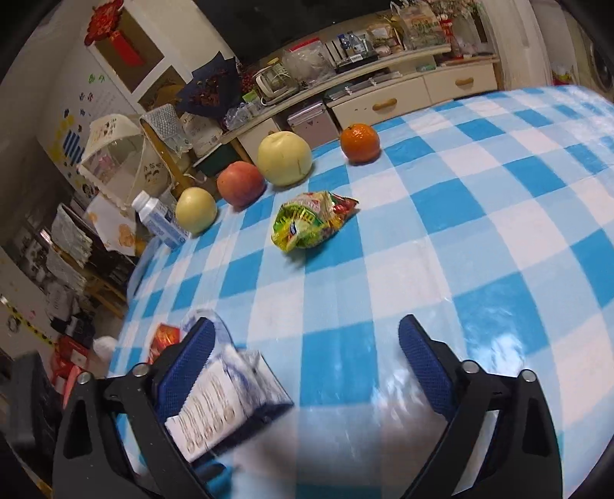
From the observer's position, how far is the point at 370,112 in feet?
3.528

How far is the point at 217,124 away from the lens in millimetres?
1275

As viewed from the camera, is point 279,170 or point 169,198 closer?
point 279,170

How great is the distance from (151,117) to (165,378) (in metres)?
1.500

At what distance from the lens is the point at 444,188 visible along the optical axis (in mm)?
190

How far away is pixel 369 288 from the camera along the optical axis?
0.561 feet

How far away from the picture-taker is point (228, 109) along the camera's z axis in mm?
1144

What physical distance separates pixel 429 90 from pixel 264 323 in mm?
1402

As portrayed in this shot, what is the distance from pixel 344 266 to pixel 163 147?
4.586ft

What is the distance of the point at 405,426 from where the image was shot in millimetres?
99

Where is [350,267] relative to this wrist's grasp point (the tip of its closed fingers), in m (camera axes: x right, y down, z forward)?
(0.033, -0.025, 0.063)

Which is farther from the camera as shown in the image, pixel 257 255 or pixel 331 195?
pixel 257 255

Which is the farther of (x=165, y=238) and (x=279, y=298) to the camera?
(x=165, y=238)

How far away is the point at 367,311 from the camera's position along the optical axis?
0.160m

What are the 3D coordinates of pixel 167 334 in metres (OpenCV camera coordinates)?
(-0.165, 0.094, 0.228)

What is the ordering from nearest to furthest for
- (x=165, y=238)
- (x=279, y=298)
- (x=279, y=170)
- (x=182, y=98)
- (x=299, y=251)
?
(x=279, y=298)
(x=299, y=251)
(x=279, y=170)
(x=165, y=238)
(x=182, y=98)

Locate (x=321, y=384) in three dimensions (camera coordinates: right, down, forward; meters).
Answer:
(0.008, 0.087, 0.141)

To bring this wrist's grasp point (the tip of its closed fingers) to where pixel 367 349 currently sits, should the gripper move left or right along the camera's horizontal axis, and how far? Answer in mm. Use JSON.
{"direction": "right", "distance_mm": 37}

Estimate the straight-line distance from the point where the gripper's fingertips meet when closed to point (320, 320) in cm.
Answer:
4.8

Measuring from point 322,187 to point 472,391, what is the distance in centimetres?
27.5

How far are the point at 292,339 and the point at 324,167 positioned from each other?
244 millimetres

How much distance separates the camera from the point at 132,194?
1027mm

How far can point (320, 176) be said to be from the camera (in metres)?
0.313

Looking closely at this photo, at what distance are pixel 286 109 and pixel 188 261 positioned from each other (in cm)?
111.7

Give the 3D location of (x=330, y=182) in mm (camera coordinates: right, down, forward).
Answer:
(27, -91, 290)

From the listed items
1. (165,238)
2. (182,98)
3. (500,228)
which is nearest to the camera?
(500,228)

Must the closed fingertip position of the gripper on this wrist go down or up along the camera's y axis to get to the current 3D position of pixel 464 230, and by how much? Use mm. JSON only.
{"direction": "up", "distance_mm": 55}
